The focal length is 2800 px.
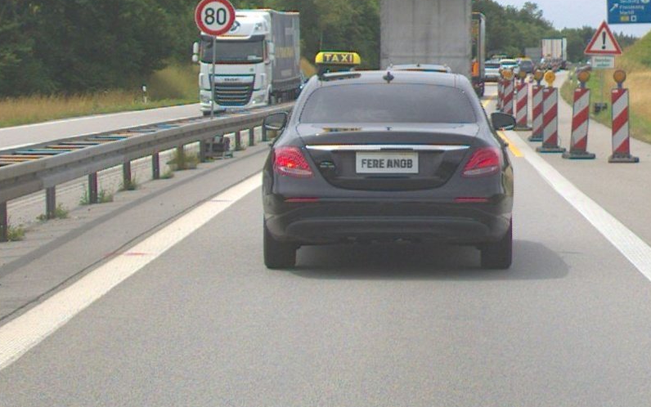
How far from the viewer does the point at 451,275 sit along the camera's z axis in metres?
19.5

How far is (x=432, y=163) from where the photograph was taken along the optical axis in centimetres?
1903

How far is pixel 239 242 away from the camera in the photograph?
76.3 feet

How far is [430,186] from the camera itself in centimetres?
1893

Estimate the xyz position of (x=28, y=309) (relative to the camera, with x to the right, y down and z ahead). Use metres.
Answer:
(-1.79, 0.63, 17.02)

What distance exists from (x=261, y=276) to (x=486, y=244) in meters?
1.58

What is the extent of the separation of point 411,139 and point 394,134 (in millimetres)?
229

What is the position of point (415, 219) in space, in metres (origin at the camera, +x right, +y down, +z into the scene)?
(0.60, 0.11, 18.69)

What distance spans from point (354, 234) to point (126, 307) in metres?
2.43

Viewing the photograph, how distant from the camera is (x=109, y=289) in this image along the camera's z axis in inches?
725

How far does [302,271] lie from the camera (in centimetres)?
1997

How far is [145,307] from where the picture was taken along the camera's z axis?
56.1 ft

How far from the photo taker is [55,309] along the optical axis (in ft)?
55.9

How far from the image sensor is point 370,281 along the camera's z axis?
63.1 feet

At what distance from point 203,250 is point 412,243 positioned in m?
2.64

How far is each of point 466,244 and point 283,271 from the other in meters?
1.52

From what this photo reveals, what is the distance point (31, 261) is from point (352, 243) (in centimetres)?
351

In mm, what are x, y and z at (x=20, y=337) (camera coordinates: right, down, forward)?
(-1648, 721, 15233)
